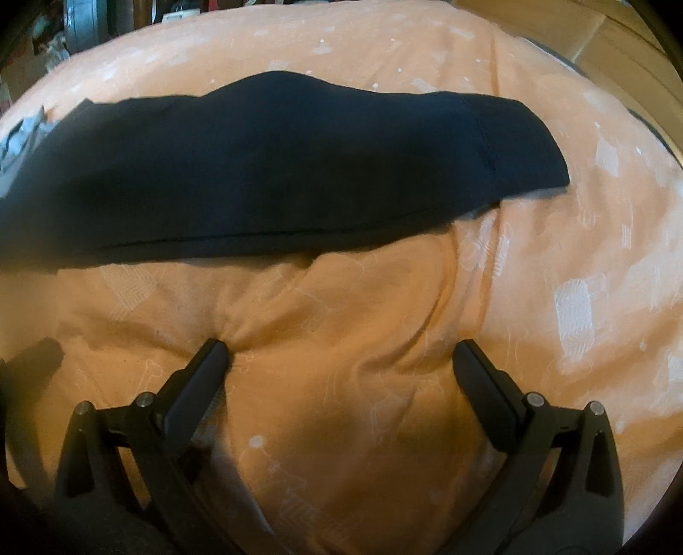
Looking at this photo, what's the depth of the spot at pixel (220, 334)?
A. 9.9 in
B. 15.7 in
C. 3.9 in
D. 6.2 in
C
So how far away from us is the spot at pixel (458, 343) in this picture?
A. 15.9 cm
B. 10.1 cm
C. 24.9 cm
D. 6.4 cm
B
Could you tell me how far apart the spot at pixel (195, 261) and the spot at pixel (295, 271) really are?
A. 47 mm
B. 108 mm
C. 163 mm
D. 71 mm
A
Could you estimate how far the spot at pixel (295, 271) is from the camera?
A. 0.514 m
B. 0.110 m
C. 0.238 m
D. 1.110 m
B
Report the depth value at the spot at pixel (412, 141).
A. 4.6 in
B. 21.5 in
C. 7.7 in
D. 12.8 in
A
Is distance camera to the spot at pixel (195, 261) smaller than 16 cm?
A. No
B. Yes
B
